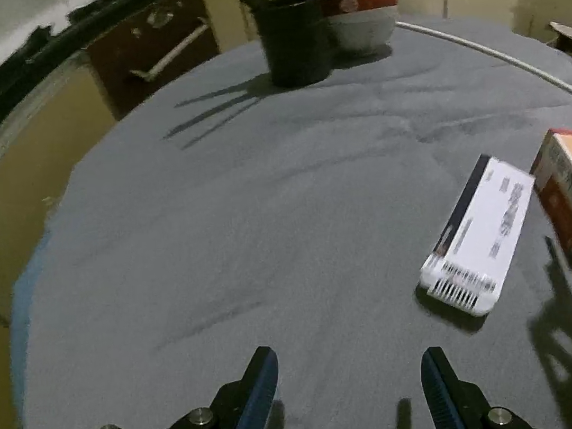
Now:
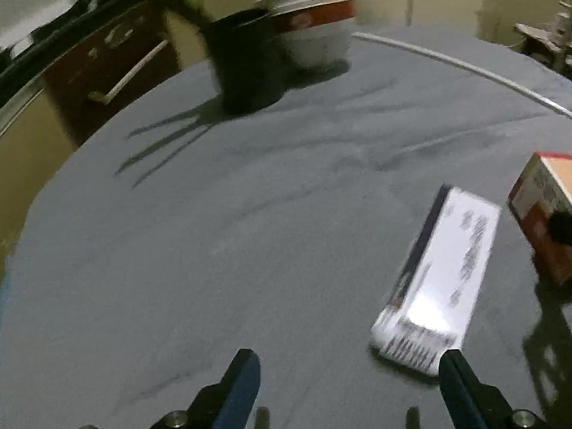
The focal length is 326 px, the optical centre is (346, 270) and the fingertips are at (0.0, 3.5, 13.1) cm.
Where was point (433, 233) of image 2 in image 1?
[474, 194]
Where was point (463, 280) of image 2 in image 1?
[502, 235]
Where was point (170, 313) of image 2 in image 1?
[218, 259]
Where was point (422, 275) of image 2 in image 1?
[465, 229]
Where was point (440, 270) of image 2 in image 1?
[481, 226]
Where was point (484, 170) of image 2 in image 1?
[520, 146]
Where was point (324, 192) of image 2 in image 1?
[371, 157]
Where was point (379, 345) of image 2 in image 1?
[426, 285]
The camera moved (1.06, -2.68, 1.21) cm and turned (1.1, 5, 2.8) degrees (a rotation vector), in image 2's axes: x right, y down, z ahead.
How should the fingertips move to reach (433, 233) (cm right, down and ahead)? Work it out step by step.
In image 1: (474, 194)
Lens distortion: too large to triangulate
Depth by eye ~ 18.9 cm
Right of the camera ~ 5.2 cm
Down from the camera ~ -2.2 cm
From the fingertips = (right, down, depth) - fingertips = (5.2, -2.2, 18.9) - (0.0, 3.5, 13.1) = (5.2, -5.7, 5.8) cm
Between the fingers? no
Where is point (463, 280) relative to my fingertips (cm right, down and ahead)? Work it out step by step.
In image 1: (502, 235)
Lens distortion: too large to triangulate
Depth by eye ~ 17.3 cm
Right of the camera ~ 6.5 cm
Down from the camera ~ 0.5 cm
From the fingertips = (right, down, depth) - fingertips = (6.5, 0.5, 17.3) - (0.0, 3.5, 13.1) = (6.5, -3.0, 4.2) cm
Between the fingers? no
